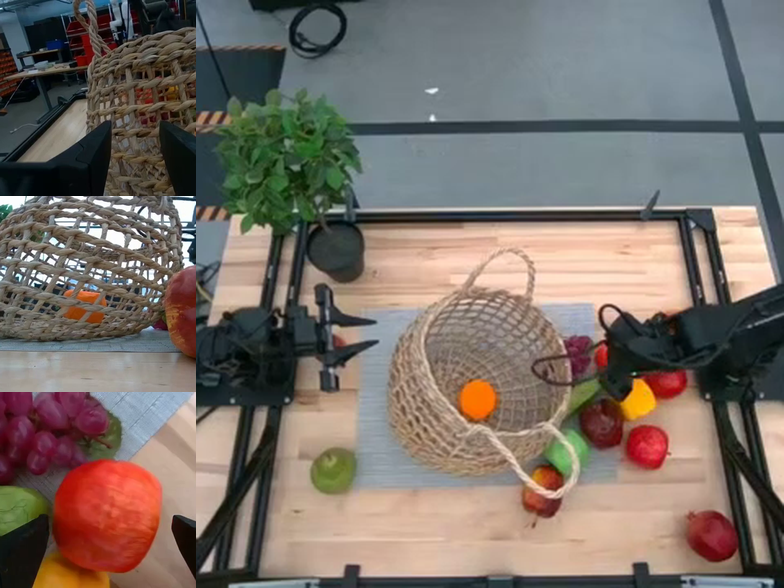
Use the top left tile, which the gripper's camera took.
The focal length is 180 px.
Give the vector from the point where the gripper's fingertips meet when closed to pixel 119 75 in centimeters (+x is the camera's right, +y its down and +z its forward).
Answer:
(-0.5, -4.2, 6.3)

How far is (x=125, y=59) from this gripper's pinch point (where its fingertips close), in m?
0.080

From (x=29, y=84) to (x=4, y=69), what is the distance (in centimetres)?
82.8

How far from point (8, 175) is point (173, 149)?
0.068 m

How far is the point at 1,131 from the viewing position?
2.957 metres

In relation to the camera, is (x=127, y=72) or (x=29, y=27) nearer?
(x=127, y=72)

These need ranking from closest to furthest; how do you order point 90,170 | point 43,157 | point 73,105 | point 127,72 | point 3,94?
1. point 90,170
2. point 127,72
3. point 43,157
4. point 73,105
5. point 3,94

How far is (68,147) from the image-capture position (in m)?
0.470

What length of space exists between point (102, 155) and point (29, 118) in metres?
3.352

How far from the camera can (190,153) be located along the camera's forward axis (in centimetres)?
6.4

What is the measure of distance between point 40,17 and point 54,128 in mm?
4954

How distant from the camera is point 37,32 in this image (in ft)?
15.798

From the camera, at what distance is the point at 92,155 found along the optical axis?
2.54 inches

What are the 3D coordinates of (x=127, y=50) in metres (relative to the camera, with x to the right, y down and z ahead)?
(0.029, -0.046, 0.170)

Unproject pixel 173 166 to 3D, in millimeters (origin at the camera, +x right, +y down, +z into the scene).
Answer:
(36, 33, 80)

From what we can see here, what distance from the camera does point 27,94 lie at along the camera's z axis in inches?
166.76

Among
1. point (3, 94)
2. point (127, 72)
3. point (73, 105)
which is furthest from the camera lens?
point (3, 94)

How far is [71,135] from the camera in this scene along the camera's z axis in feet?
1.670

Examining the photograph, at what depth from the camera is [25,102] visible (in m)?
4.266

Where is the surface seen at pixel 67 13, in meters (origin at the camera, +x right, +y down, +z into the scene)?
(-0.740, -2.125, 4.568)

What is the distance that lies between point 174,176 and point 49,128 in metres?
0.544

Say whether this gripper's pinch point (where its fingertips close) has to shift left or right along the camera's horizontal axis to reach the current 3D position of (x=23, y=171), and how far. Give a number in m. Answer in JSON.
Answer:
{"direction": "left", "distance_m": 0.040}

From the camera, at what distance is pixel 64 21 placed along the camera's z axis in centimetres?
453.5

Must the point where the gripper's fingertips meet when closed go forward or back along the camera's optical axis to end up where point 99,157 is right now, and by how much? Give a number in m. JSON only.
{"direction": "back", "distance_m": 0.035}

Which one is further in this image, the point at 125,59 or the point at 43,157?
the point at 43,157

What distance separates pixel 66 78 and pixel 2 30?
7.207 feet

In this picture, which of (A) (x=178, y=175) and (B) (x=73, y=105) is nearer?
(A) (x=178, y=175)
